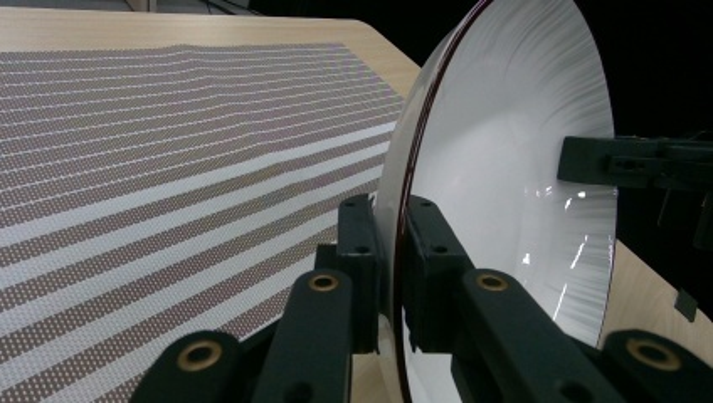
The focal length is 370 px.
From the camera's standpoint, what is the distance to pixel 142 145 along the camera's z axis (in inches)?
9.93

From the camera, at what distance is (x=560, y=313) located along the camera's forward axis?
187mm

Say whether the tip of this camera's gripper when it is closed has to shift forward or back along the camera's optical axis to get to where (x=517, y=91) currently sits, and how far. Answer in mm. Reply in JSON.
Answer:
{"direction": "forward", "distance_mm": 47}

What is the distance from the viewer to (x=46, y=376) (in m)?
0.154

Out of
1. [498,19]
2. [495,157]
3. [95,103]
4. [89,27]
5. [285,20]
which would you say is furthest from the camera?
[285,20]

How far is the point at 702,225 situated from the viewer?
0.615ft

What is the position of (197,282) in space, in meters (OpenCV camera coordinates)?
(-0.090, 0.046, 0.205)

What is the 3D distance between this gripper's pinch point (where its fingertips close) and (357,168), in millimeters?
217

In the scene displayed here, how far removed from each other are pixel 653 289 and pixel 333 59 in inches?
17.65

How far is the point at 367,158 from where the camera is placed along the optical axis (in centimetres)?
34.3

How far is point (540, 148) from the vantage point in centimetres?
18.4

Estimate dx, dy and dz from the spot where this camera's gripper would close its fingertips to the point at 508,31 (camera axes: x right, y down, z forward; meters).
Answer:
(0.042, -0.066, 0.010)

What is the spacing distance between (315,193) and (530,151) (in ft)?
0.525

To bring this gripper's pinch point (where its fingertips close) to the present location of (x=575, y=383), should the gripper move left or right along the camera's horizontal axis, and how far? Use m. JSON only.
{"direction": "right", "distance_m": 0.018}

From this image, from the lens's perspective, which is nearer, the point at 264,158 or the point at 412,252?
the point at 412,252

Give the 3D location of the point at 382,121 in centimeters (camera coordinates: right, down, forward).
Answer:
(2.8, -8.7, 39.7)

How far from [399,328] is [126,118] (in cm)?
26.8

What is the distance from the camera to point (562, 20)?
13.3 cm

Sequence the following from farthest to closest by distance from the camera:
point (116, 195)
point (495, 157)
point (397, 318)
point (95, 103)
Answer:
point (95, 103), point (116, 195), point (495, 157), point (397, 318)

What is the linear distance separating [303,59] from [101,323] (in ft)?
1.103

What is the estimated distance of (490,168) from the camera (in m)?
0.168

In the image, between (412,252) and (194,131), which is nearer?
(412,252)

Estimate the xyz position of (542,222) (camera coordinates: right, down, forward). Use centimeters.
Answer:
(9.3, 1.0, 18.3)

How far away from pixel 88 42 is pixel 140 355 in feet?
0.876

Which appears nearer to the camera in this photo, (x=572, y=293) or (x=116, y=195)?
(x=572, y=293)

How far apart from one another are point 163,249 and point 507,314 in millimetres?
203

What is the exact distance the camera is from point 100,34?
12.21 inches
